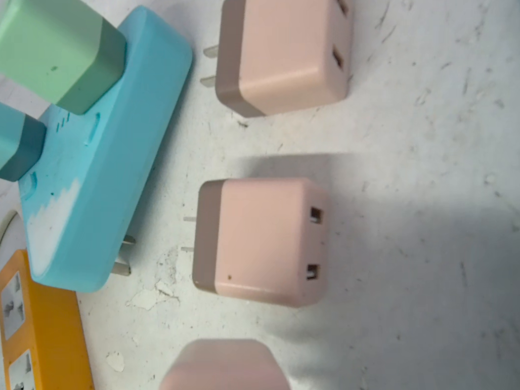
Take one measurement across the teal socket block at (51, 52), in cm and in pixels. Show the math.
True size ≈ 4.3 cm
Opposite edges: (29, 89), (83, 2)
Apparent size = √((83 − 29)² + (89 − 2)²) = 102 px
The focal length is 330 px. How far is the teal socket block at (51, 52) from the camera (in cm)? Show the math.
Distance = focal length × true size / apparent size = 330 × 4.3 / 102 = 13.9 cm
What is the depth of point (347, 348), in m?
0.117
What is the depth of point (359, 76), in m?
0.123
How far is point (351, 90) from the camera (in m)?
0.124
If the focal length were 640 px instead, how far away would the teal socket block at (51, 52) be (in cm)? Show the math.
Distance = focal length × true size / apparent size = 640 × 4.3 / 102 = 27.0 cm
